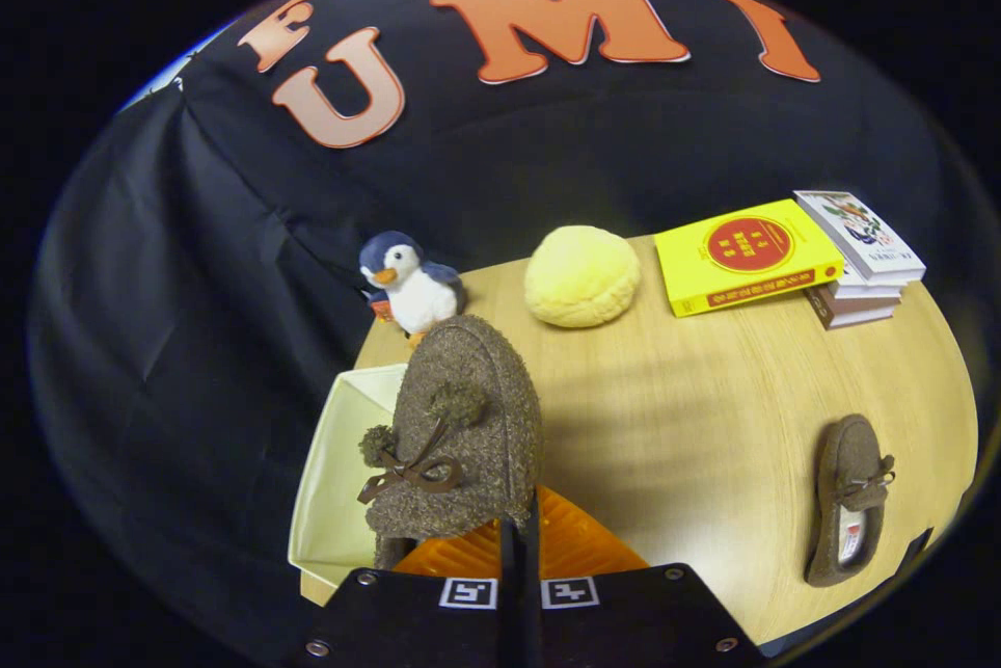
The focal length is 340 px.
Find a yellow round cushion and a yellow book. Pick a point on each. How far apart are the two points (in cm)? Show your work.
Yellow round cushion: at (583, 271), depth ≈ 41.9 cm
Yellow book: at (754, 254), depth ≈ 38.1 cm
Gap across the image ≈ 25.1 cm
Depth gap = 41.9 - 38.1 = 3.8 cm
Total distance = sqrt(gap across the image^2 + depth gap^2) = sqrt(25.1^2 + 3.8^2) = 25.4 cm
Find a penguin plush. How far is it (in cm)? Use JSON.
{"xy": [422, 287], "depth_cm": 52.6}
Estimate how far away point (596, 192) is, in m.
0.57
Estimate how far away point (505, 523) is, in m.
0.11
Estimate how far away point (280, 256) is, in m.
0.73
